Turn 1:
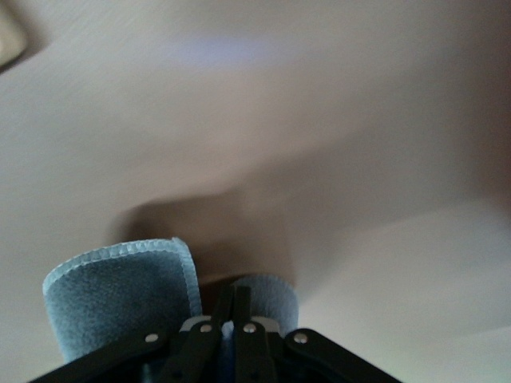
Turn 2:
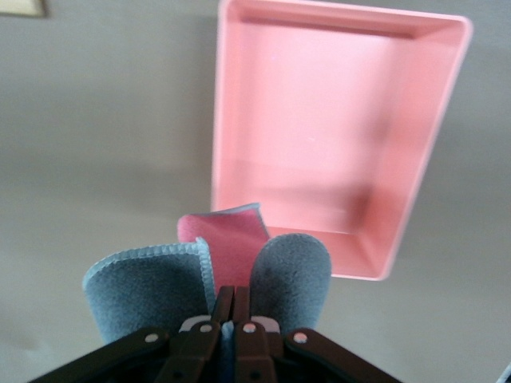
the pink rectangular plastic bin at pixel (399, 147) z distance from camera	40.9 cm.
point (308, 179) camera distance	47.5 cm.
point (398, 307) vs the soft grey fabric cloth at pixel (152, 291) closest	The soft grey fabric cloth at pixel (152, 291).
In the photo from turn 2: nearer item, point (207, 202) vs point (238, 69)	Point (238, 69).
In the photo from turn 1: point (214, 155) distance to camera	16.0 cm.
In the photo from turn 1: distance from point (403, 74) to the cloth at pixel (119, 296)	17.4 cm.
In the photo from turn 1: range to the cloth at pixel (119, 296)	15.5 cm.
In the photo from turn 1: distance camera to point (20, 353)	25.1 cm.
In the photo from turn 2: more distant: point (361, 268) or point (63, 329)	Point (63, 329).
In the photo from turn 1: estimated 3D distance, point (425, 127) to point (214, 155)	10.9 cm.
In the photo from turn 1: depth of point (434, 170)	17.0 cm.
